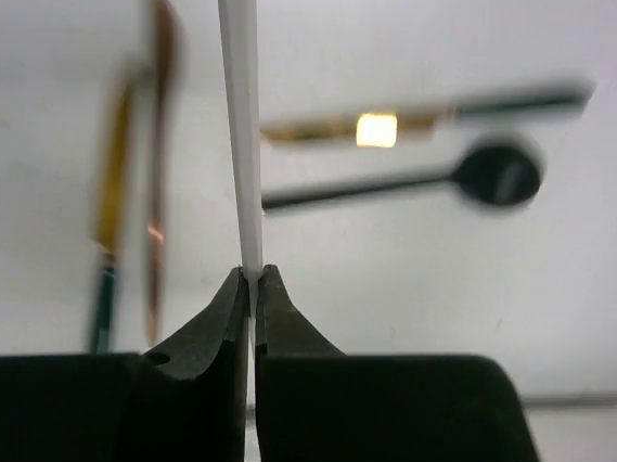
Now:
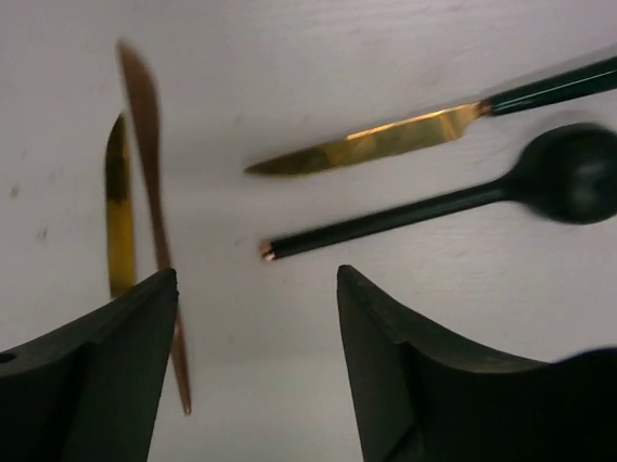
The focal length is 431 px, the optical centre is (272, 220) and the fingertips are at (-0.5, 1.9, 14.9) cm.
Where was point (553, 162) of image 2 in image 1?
[487, 164]
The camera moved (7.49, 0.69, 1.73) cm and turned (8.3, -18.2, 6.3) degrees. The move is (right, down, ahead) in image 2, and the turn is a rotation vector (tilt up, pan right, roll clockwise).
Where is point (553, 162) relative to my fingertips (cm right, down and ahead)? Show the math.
Same point in image 1: (487, 164)
Lens distortion: small
With the camera's turn undone = (487, 164) rotated by (-8.3, 18.2, -6.3) degrees = (687, 184)
Disparity in x = 687 - 553 = 134 px
Pixels from centre = 687 - 272 = 415 px
Depth = (focal length · move right - pixels from centre · move ahead) / disparity = (431 · 7.49 - 415 · 1.73) / 134 = (3228.19 - 717.95) / 134 = 2510.24 / 134 = 18.7 cm
Right of the camera ≈ 12.4 cm
Down from the camera ≈ -2.6 cm
Offset = (right, down, depth) - fingertips = (12.4, -2.6, 18.7) - (-0.5, 1.9, 14.9) = (12.9, -4.5, 3.8) cm
Between the fingers? no
